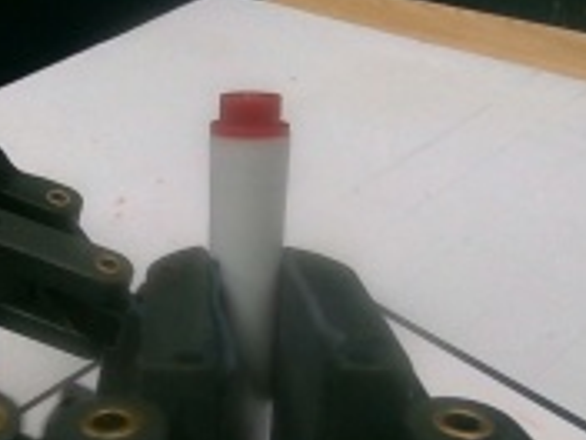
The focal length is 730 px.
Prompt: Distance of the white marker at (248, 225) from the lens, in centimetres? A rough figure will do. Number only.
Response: 9

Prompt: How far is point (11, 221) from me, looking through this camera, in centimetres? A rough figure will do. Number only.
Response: 14

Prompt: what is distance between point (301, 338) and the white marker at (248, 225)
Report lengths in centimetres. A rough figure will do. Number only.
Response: 2

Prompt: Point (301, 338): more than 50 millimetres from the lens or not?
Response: yes

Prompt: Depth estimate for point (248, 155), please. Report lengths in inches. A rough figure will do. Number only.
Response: 4

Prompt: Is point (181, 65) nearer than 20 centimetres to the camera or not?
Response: no

